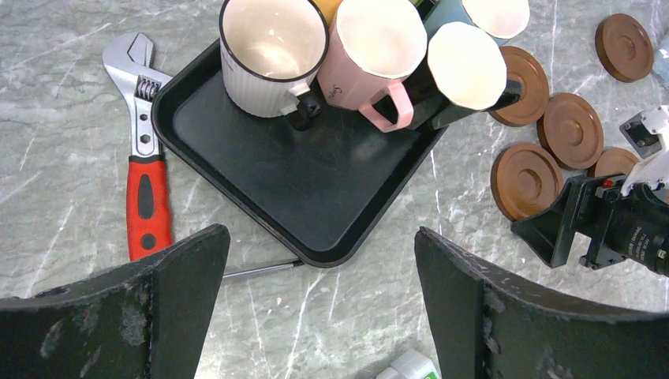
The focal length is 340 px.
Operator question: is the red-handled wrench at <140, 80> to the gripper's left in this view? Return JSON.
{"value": true}
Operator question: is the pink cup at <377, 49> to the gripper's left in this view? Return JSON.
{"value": false}
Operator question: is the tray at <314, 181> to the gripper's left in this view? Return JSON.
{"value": true}
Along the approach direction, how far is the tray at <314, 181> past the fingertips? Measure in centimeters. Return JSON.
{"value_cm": 15.8}
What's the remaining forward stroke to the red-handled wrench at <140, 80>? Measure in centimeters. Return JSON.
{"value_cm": 19.9}
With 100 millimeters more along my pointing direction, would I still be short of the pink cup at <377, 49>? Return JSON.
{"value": true}
